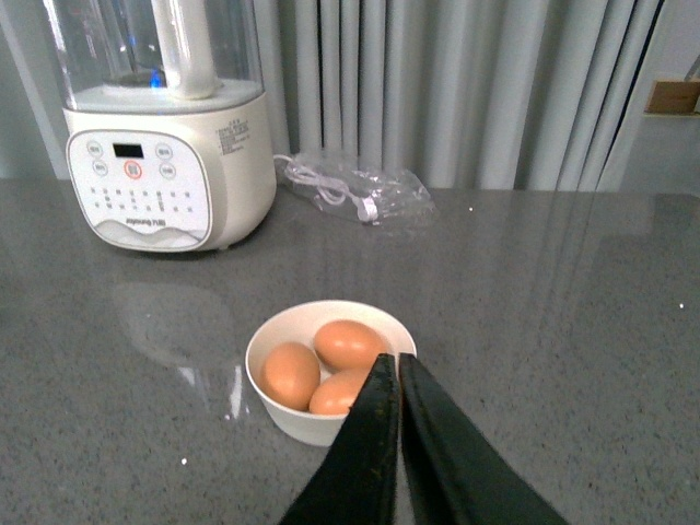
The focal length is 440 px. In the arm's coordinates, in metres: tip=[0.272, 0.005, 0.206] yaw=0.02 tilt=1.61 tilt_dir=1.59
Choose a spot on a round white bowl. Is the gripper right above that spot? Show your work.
Round white bowl: pixel (298, 323)
Going straight down, the gripper lands: below the image
Gap right in the image ~ -0.051 m
Gap up in the image ~ 0.205 m
Image right, in the arm's axes = (cos(yaw), sin(yaw)) = (cos(0.02), sin(0.02)) = (1.000, 0.020)
Image up, in the arm's axes = (-sin(yaw), cos(yaw)) = (-0.020, 1.000)
Move = gap right * image right + gap up * image up = -0.051 * (1.000, 0.020) + 0.205 * (-0.020, 1.000) = (-0.055, 0.204) m
Goal = tip + move = (0.272, 0.005) + (-0.055, 0.204) = (0.217, 0.209) m
Length of the move = sqrt((-0.055)**2 + 0.204**2) = 0.211 m
Lined up (within 0.02 m)? 0.211 >= 0.02, so no
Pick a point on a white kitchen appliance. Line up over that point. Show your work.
White kitchen appliance: pixel (168, 152)
Going straight down, the gripper lands: below the image
Gap right in the image ~ -0.185 m
Gap up in the image ~ 0.348 m
Image right, in the arm's axes = (cos(yaw), sin(yaw)) = (cos(0.02), sin(0.02)) = (1.000, 0.020)
Image up, in the arm's axes = (-sin(yaw), cos(yaw)) = (-0.020, 1.000)
Move = gap right * image right + gap up * image up = -0.185 * (1.000, 0.020) + 0.348 * (-0.020, 1.000) = (-0.192, 0.344) m
Goal = tip + move = (0.272, 0.005) + (-0.192, 0.344) = (0.080, 0.349) m
Length of the move = sqrt((-0.192)**2 + 0.344**2) = 0.394 m
Lined up to begin with (within 0.02 m)? 0.394 >= 0.02, so no
